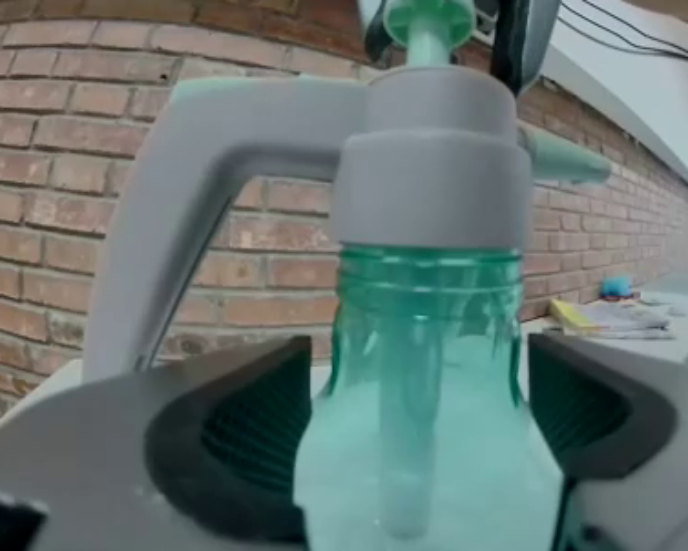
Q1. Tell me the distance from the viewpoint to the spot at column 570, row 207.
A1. The camera is 60.1 cm from the spot at column 570, row 207.

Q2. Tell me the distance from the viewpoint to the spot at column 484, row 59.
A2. The camera is 46.1 cm from the spot at column 484, row 59.

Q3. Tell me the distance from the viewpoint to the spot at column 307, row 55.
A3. The camera is 39.0 cm from the spot at column 307, row 55.

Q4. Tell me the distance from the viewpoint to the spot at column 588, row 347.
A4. The camera is 5.6 cm from the spot at column 588, row 347.

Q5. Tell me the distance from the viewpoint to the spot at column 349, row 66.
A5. The camera is 40.8 cm from the spot at column 349, row 66.

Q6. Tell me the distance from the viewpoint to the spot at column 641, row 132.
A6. The camera is 57.0 cm from the spot at column 641, row 132.

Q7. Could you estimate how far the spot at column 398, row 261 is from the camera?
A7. Close to 6.3 cm.

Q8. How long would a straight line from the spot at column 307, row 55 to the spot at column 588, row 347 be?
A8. Around 53.4 cm, point to point.

